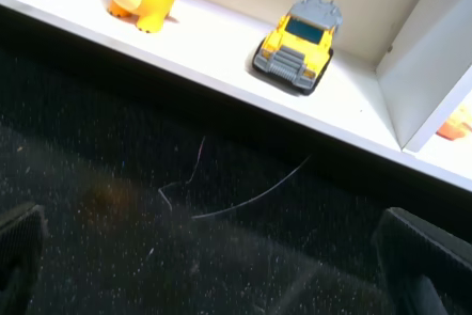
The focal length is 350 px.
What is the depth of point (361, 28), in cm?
42.0
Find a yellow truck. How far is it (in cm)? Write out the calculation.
Location: (294, 54)
Edge pixels: (276, 26), (332, 55)
Size in pixels = √((332 - 276)² + (55 - 26)²) = 63 px
Real size ≈ 5.6 cm
Depth = focal length · real size / size in pixels = 350 · 5.6 / 63 = 31.1 cm
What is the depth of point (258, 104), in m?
0.307
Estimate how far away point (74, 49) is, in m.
0.453
